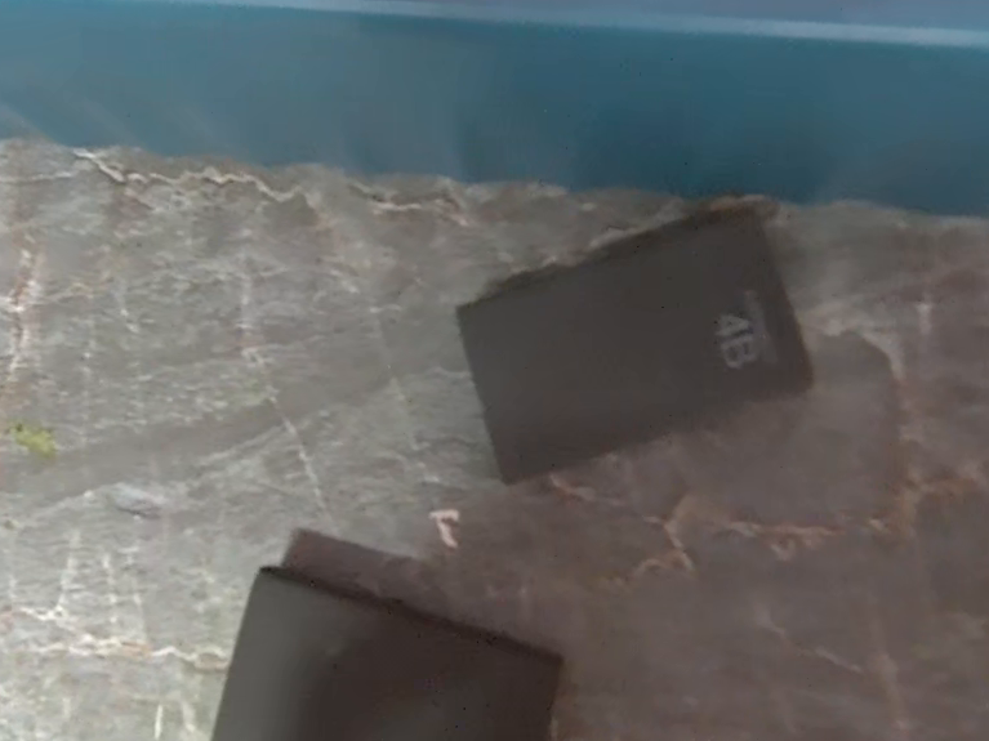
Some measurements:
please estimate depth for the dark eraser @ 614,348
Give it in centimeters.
12.0 centimeters.
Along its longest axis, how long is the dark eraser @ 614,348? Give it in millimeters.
44 millimeters.
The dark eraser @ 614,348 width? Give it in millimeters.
25 millimeters.
